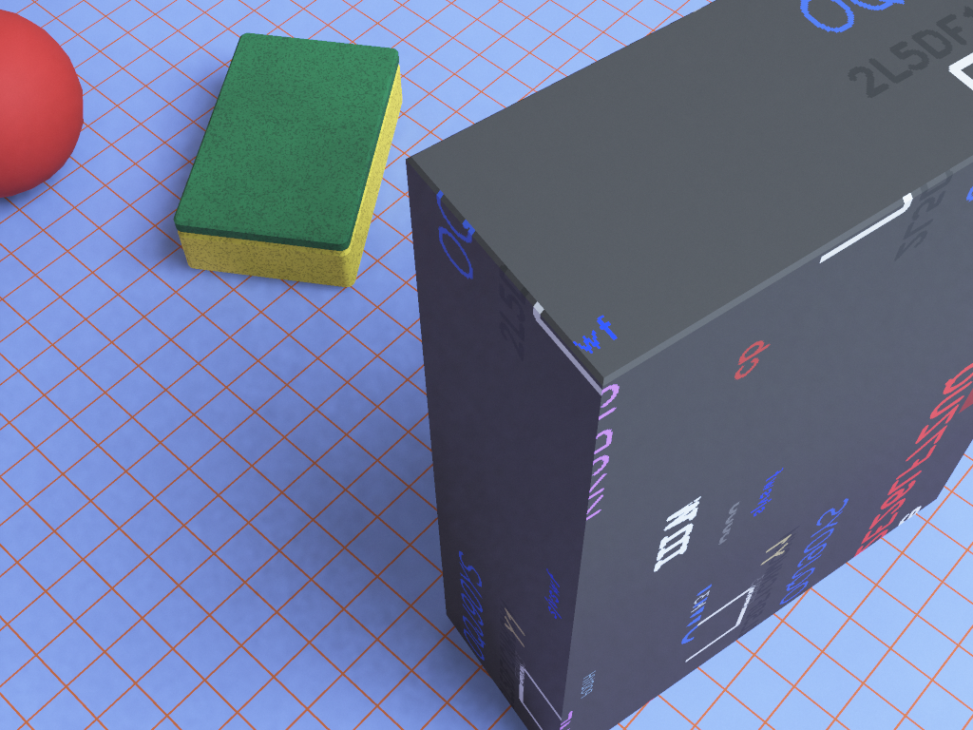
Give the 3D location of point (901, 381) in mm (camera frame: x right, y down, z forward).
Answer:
(98, 4, 310)

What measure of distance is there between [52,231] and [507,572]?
0.270 metres

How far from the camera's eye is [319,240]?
0.465 m

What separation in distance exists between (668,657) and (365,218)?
20.5cm

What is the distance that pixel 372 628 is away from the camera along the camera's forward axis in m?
0.416

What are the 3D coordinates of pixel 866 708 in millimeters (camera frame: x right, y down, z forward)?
(116, 105, 400)

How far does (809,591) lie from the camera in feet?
1.382

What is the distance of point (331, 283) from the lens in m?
0.485

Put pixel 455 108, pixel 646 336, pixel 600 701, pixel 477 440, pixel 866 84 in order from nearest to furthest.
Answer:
1. pixel 646 336
2. pixel 866 84
3. pixel 477 440
4. pixel 600 701
5. pixel 455 108

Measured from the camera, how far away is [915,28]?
0.829 feet

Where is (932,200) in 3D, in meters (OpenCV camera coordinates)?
(0.081, -0.030, 0.237)

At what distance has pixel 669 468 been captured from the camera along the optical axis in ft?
0.845

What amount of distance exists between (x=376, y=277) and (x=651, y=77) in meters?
0.256

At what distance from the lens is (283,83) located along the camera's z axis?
50.6 centimetres

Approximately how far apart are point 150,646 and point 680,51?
0.861 feet

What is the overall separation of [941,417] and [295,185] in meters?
0.240

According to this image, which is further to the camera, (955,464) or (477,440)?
(955,464)

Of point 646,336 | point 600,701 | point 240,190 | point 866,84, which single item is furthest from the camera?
point 240,190

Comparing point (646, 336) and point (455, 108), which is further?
point (455, 108)

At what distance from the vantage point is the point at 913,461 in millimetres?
378

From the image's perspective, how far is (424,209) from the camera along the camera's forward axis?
24.2 centimetres

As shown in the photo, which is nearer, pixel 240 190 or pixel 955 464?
pixel 955 464

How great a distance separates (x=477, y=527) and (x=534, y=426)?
3.25 inches
